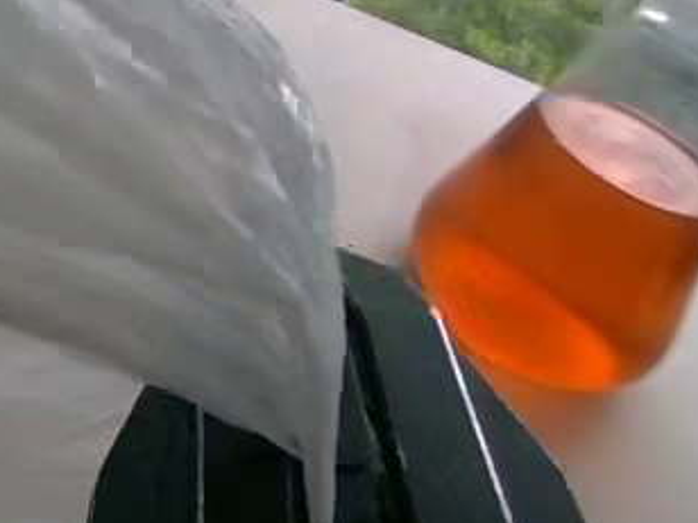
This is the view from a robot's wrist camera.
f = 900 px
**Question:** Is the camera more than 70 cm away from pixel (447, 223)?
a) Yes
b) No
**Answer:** b

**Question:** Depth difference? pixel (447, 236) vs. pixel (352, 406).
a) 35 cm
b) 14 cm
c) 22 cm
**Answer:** c

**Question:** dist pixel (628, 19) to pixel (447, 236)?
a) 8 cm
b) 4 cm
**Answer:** a

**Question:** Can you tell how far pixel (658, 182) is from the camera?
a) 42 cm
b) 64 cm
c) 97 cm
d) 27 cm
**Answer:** d

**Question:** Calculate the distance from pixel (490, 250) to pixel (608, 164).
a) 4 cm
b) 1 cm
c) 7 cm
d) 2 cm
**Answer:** a

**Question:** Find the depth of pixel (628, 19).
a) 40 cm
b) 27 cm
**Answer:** b

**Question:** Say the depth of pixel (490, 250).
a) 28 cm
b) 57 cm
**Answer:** a

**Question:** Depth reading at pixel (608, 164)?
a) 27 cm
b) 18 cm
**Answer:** a

